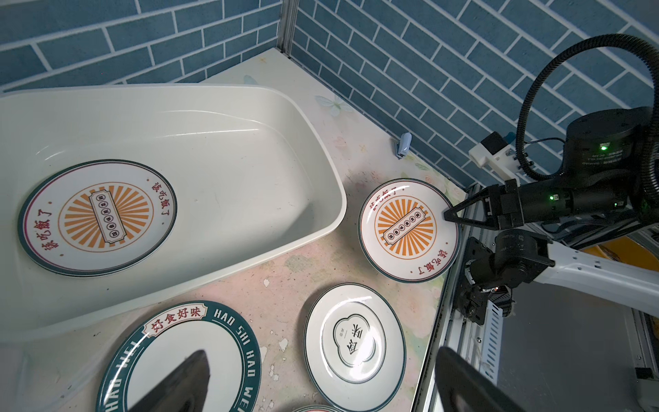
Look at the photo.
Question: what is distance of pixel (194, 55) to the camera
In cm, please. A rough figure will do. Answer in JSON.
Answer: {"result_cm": 52}

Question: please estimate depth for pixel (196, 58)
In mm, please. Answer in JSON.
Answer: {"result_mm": 521}

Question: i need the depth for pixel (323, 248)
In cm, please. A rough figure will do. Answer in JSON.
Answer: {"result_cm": 45}

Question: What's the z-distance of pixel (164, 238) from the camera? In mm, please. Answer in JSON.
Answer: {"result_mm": 342}

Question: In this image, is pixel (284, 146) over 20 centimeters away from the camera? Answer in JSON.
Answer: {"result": true}

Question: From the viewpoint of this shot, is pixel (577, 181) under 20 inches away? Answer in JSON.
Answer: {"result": true}

